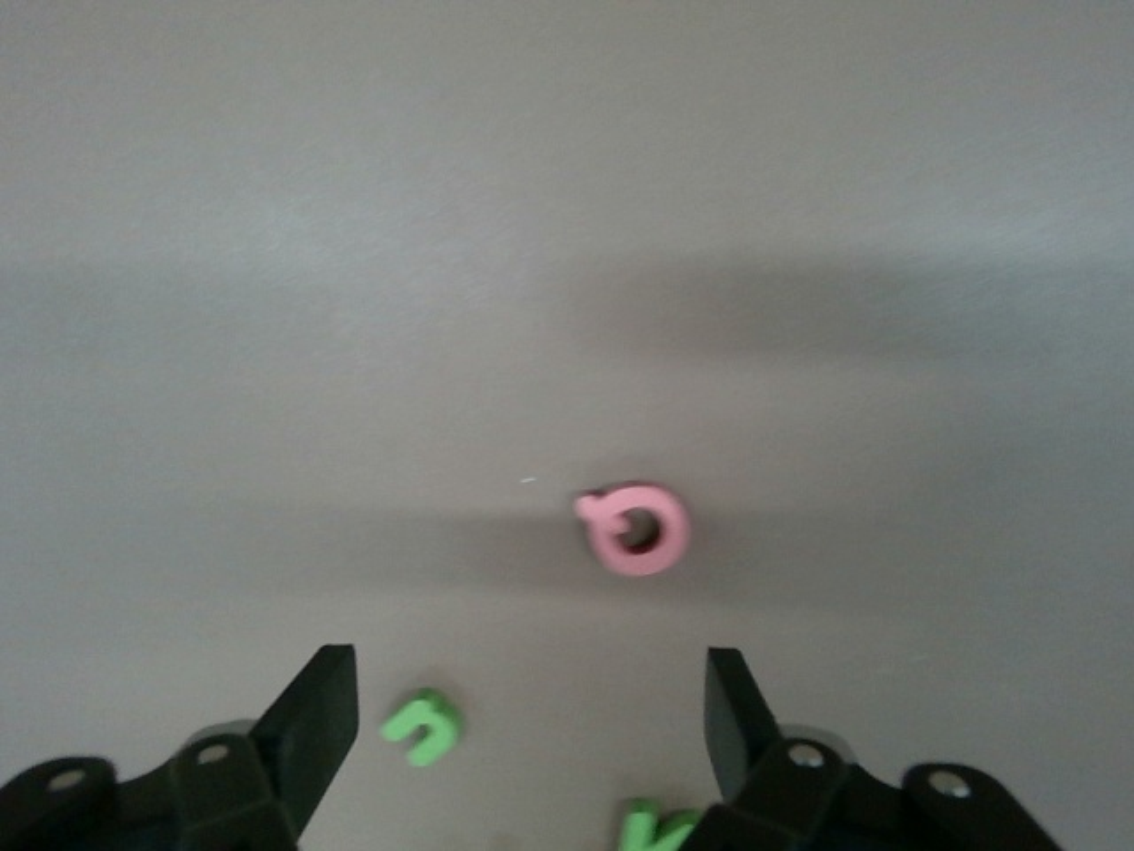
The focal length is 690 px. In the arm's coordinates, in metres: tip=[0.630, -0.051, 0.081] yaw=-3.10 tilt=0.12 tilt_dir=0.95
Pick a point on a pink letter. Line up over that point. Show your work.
Pink letter: pixel (635, 530)
Going straight down, the gripper lands at: (561, 561)
Error right in the picture ≈ 0.027 m
Error up in the picture ≈ 0.012 m
Picture right, in the arm's axes = (cos(yaw), sin(yaw)) = (cos(-3.10), sin(-3.10)) = (-0.999, -0.042)
Picture up, in the arm's axes = (-sin(yaw), cos(yaw)) = (0.042, -0.999)
Move = error right * picture right + error up * picture up = 0.027 * (-0.999, -0.042) + 0.012 * (0.042, -0.999) = (-0.026, -0.013) m
New position = tip + move = (0.630, -0.051) + (-0.026, -0.013) = (0.604, -0.064) m
Distance to move = sqrt((-0.026)^2 + (-0.013)^2) = 0.029 m
Lined up before moving (within 0.02 m)? 0.029 >= 0.02, so no
